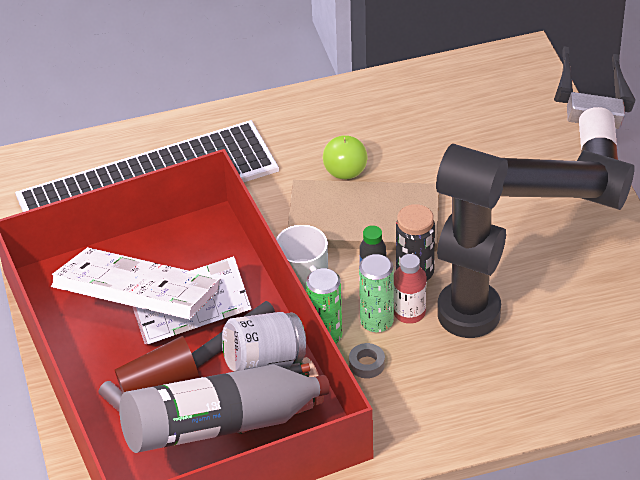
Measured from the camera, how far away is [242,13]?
196.92 inches

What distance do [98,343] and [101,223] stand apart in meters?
0.229

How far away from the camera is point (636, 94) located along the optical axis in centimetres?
473.9

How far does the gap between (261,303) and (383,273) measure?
9.58 inches

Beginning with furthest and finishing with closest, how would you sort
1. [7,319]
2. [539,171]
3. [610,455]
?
1. [7,319]
2. [610,455]
3. [539,171]

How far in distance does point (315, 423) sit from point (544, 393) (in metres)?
0.357

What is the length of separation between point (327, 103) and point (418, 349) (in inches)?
23.34

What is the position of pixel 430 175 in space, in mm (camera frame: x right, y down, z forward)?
(190, -111, 3244)

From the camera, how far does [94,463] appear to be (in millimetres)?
2709

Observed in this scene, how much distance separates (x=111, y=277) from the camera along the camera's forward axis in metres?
2.916

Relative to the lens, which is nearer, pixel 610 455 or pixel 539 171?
pixel 539 171

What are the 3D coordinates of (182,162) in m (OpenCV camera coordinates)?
(-0.226, -0.128, 3.112)

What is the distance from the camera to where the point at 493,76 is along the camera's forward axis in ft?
11.194

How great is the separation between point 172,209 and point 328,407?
48.7 cm

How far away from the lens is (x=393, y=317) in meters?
3.010

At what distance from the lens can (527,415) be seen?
2.883m

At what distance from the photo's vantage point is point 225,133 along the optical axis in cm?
330.6

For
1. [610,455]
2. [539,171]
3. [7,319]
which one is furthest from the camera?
[7,319]

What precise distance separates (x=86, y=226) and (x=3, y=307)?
1.256 meters

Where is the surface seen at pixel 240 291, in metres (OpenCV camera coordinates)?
(-0.127, 0.082, 3.007)

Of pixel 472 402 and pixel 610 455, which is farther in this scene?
pixel 610 455

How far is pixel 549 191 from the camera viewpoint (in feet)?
9.522

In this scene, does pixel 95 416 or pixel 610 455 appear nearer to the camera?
pixel 95 416
